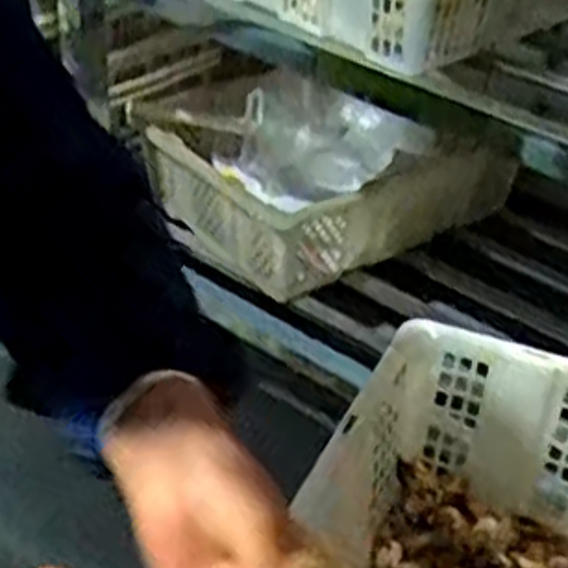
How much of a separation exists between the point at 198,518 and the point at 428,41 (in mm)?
591

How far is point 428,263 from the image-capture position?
58.58 inches

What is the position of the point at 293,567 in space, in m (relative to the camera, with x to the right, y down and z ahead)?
(0.004, 0.122, 0.457)

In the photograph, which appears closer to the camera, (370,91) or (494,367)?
(494,367)

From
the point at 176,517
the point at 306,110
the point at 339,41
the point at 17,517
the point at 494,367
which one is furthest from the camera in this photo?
the point at 306,110

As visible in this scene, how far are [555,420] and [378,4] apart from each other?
401 mm

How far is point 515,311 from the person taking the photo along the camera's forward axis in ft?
4.734

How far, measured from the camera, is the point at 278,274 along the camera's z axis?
1327 mm

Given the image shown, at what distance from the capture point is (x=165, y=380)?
1.817 ft

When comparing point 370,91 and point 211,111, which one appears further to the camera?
point 211,111

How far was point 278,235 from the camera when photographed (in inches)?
50.43

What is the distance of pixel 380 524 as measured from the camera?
882 mm

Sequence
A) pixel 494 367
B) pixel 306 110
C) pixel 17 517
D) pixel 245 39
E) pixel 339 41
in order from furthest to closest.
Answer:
pixel 306 110, pixel 245 39, pixel 17 517, pixel 339 41, pixel 494 367

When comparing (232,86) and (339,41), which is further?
(232,86)

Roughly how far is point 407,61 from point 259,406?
20.14 inches

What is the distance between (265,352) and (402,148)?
0.464 metres

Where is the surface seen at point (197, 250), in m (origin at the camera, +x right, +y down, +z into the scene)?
(-0.119, -0.046, 1.473)

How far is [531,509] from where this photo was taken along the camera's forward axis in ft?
3.027

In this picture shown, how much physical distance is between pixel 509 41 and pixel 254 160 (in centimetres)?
51.0

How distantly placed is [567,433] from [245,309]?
0.670m

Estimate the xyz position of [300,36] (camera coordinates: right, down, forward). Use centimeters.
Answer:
(1.7, -25.0, 106.6)

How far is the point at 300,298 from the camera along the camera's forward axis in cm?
135.0

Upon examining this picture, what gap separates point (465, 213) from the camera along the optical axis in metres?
1.552
